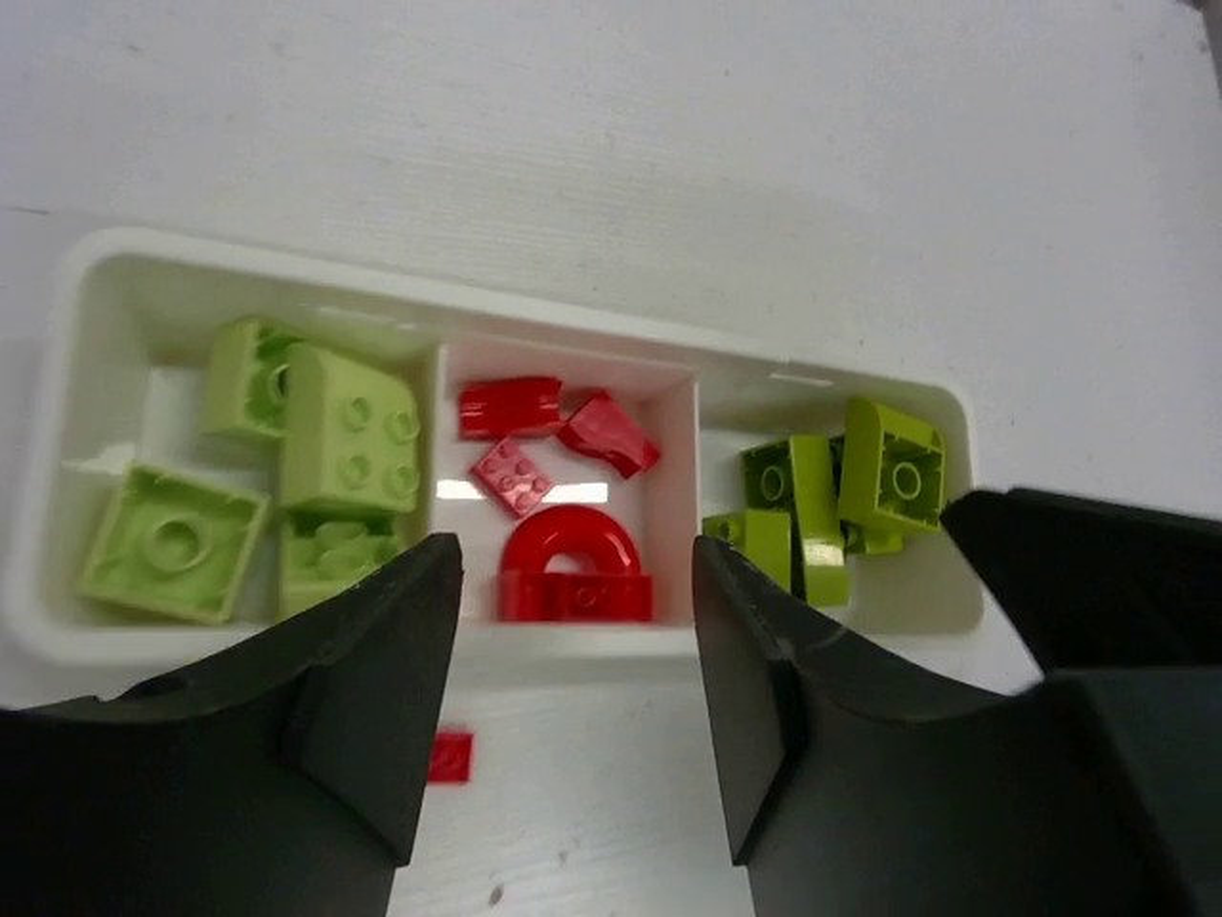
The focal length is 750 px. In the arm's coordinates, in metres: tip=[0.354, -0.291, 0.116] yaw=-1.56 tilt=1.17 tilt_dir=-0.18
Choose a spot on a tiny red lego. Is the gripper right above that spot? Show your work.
Tiny red lego: pixel (600, 430)
Going straight down, the gripper lands at: (459, 591)
Error right in the image: about 0.042 m
Error up in the image: about 0.055 m
Image right, in the arm's axes = (cos(yaw), sin(yaw)) = (cos(-1.56), sin(-1.56)) = (0.011, -1.000)
Image up, in the arm's axes = (-sin(yaw), cos(yaw)) = (1.000, 0.011)
Move = error right * image right + error up * image up = 0.042 * (0.011, -1.000) + 0.055 * (1.000, 0.011) = (0.055, -0.041) m
Target = tip + move = (0.354, -0.291) + (0.055, -0.041) = (0.409, -0.332) m
Distance to move = sqrt(0.055^2 + (-0.041)^2) = 0.069 m
Lined up (within 0.02 m)? 0.069 >= 0.02, so no
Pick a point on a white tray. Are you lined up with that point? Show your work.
White tray: pixel (142, 295)
Going straight down, the gripper lands at: (459, 591)
Error right in the image: about -0.095 m
Error up in the image: about 0.067 m
Image right, in the arm's axes = (cos(yaw), sin(yaw)) = (cos(-1.56), sin(-1.56)) = (0.011, -1.000)
Image up, in the arm's axes = (-sin(yaw), cos(yaw)) = (1.000, 0.011)
Move = error right * image right + error up * image up = -0.095 * (0.011, -1.000) + 0.067 * (1.000, 0.011) = (0.066, 0.096) m
Target = tip + move = (0.354, -0.291) + (0.066, 0.096) = (0.420, -0.195) m
Distance to move = sqrt(0.066^2 + 0.096^2) = 0.116 m
Lined up (within 0.02 m)? 0.116 >= 0.02, so no
